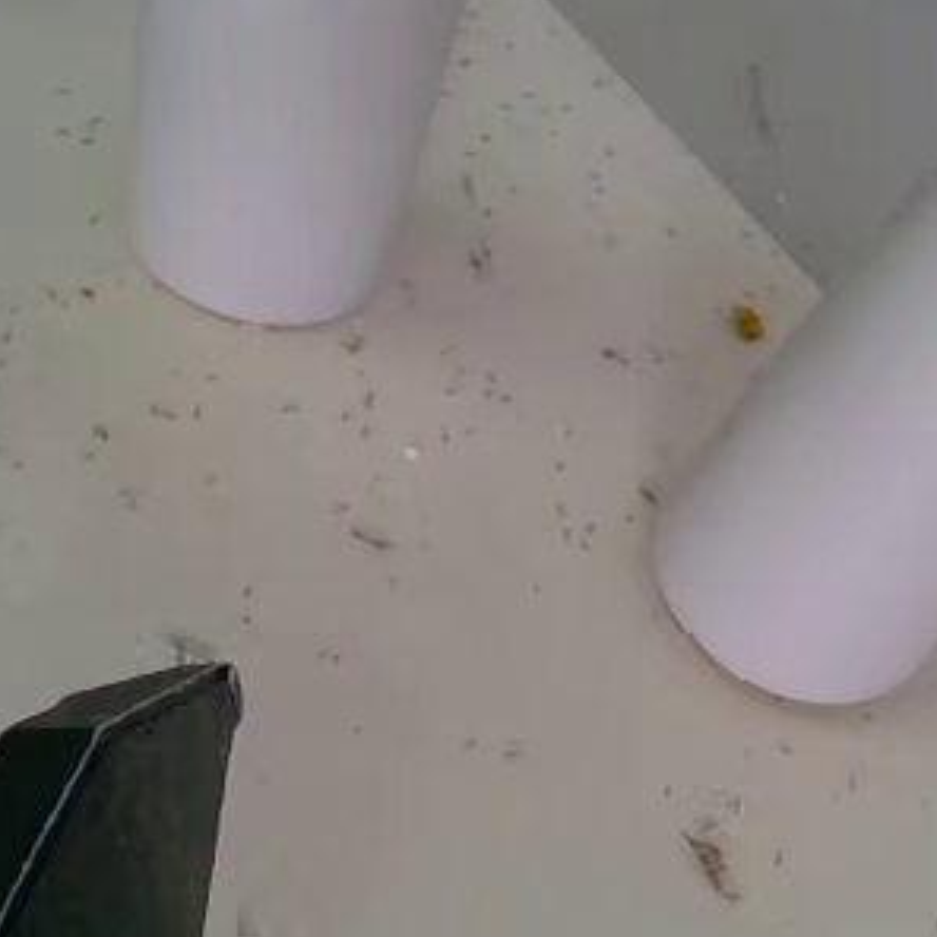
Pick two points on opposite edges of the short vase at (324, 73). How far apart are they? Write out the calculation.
Real size ≈ 7.4 cm
Edge pixels: (139, 56), (441, 84)
Apparent size = √((441 − 139)² + (84 − 56)²) = 303 px
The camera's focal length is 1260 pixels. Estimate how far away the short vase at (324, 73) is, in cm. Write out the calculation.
Distance from the camera = focal length × real size ÷ apparent size = 1260 × 7.4 ÷ 303 = 30.8 cm
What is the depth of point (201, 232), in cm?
32.4
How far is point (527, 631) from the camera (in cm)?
31.5
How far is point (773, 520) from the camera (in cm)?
29.4
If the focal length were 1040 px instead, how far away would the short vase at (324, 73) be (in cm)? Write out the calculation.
Distance from the camera = focal length × real size ÷ apparent size = 1040 × 7.4 ÷ 303 = 25.4 cm
